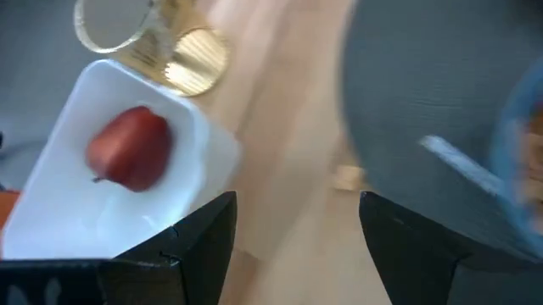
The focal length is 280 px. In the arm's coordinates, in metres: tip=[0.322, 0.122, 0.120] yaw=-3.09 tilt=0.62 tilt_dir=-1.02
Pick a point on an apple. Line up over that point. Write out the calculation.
Apple: at (128, 158)
Going straight down, the gripper lands at: (337, 205)
Error right in the image ≈ -0.165 m
Error up in the image ≈ 0.039 m
Image right, in the arm's axes = (cos(yaw), sin(yaw)) = (cos(-3.09), sin(-3.09)) = (-0.999, -0.052)
Image up, in the arm's axes = (-sin(yaw), cos(yaw)) = (0.052, -0.999)
Move = error right × image right + error up × image up = -0.165 × (-0.999, -0.052) + 0.039 × (0.052, -0.999) = (0.167, -0.030) m
Target = tip + move = (0.322, 0.122) + (0.167, -0.030) = (0.489, 0.092) m
Length of the move = √(0.167² + (-0.030)²) = 0.170 m
Lined up to begin with (within 0.02 m)? 0.170 ≥ 0.02, so no
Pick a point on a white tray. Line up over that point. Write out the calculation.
White tray: at (51, 222)
Going straight down, the gripper lands at: (337, 205)
Error right in the image ≈ -0.266 m
Error up in the image ≈ -0.016 m
Image right, in the arm's axes = (cos(yaw), sin(yaw)) = (cos(-3.09), sin(-3.09)) = (-0.999, -0.052)
Image up, in the arm's axes = (-sin(yaw), cos(yaw)) = (0.052, -0.999)
Move = error right × image right + error up × image up = -0.266 × (-0.999, -0.052) + (-0.016) × (0.052, -0.999) = (0.265, 0.030) m
Target = tip + move = (0.322, 0.122) + (0.265, 0.030) = (0.587, 0.152) m
Length of the move = √(0.265² + 0.030²) = 0.267 m
Lined up to begin with (within 0.02 m)? 0.267 ≥ 0.02, so no
